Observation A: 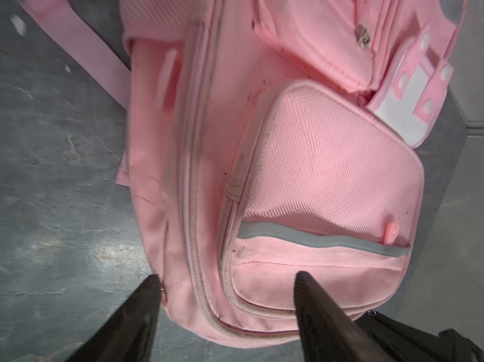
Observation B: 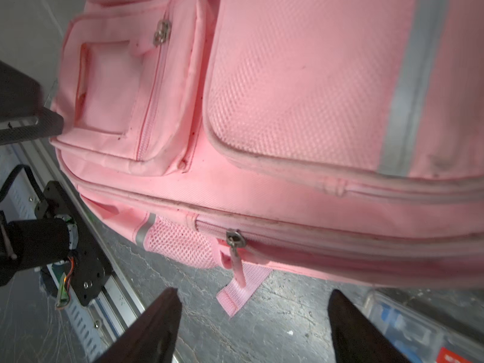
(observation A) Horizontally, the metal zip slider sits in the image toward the right.
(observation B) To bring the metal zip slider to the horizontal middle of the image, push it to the right.
